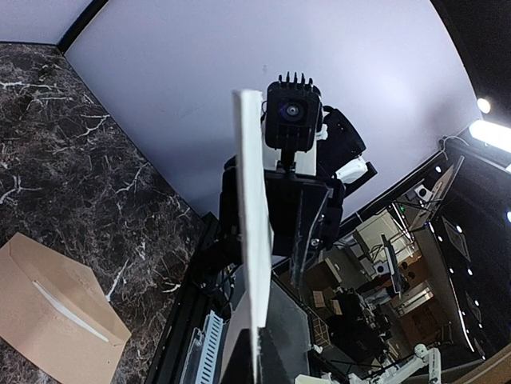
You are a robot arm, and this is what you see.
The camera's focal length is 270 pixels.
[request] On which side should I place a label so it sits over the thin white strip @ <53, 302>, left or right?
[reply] Left
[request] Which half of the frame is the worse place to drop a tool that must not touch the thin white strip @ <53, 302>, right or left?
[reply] Left
